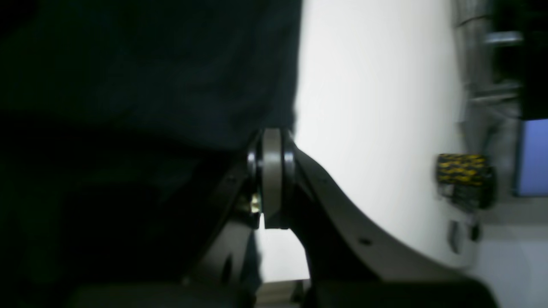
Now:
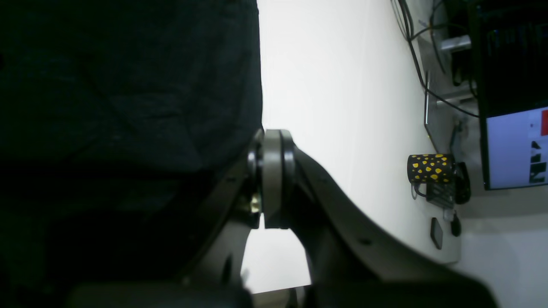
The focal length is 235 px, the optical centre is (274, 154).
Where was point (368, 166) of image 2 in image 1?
[396, 163]
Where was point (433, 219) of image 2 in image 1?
[454, 222]
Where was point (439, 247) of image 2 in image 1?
[457, 251]
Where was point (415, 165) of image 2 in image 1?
[444, 165]
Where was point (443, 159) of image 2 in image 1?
[478, 161]
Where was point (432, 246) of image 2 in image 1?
[449, 249]
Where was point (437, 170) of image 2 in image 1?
[470, 172]
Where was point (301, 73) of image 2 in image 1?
[338, 58]
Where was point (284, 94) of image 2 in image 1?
[319, 80]
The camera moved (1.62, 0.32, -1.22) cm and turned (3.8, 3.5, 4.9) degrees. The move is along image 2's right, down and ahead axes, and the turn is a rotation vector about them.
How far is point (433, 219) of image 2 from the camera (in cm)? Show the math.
Same point in image 1: (454, 222)
Lens distortion: small
Corrected for the turn = (454, 222) rotated by (-3.8, -3.5, -4.9) degrees = (441, 221)
Parallax in x = 441 − 433 = 8 px, too small to triangulate
Estimated depth ≈ 82.4 cm
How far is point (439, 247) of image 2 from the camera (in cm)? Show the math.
Same point in image 1: (457, 251)
Lens distortion: small
Corrected for the turn = (457, 251) rotated by (-3.8, -3.5, -4.9) degrees = (447, 250)
Parallax in x = 447 − 439 = 8 px, too small to triangulate
Estimated depth ≈ 85.1 cm
